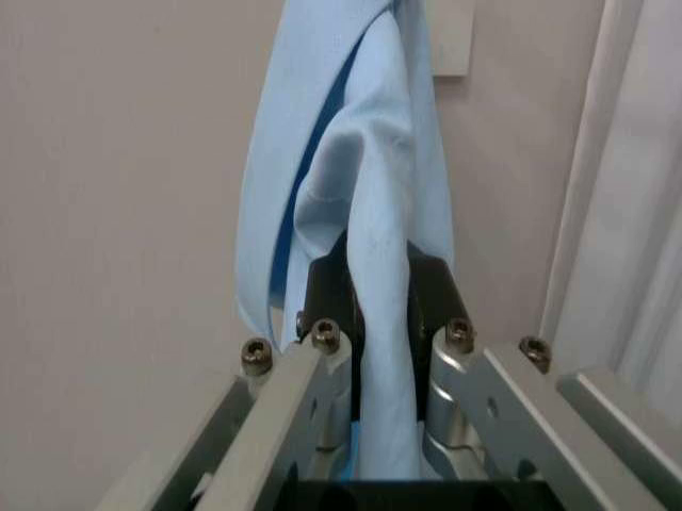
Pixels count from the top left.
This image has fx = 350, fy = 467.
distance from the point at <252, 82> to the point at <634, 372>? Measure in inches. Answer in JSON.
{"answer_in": 22.7}
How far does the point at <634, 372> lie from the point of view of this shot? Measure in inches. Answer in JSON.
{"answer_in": 18.6}
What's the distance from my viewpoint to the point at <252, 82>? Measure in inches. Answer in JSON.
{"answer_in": 16.0}
